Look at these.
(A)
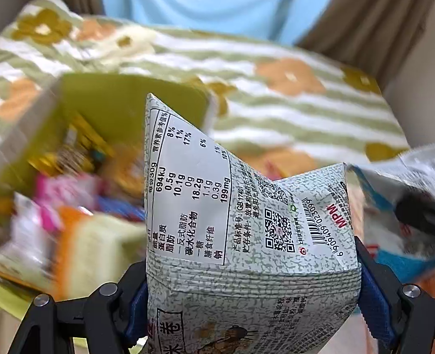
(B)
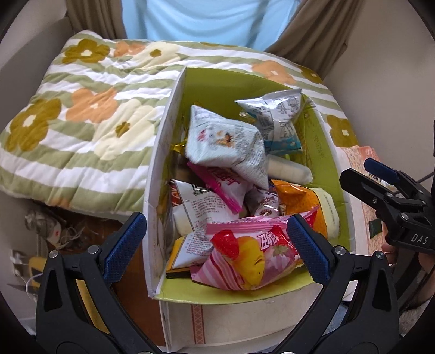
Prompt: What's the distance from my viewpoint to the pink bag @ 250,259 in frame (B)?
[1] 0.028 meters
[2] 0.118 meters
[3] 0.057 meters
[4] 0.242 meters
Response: 2

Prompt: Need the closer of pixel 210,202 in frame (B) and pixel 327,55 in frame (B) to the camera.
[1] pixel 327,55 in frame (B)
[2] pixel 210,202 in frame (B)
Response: 2

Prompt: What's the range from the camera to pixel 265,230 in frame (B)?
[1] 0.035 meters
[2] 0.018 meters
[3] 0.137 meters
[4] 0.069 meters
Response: 3

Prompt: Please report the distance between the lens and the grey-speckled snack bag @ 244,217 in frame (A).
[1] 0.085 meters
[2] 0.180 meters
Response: 1

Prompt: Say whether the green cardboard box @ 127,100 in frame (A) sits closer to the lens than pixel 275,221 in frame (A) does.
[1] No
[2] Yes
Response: 1

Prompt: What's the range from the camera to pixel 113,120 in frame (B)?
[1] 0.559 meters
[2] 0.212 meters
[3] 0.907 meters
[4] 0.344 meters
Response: 1

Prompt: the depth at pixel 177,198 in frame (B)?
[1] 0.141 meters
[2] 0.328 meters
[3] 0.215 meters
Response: 3

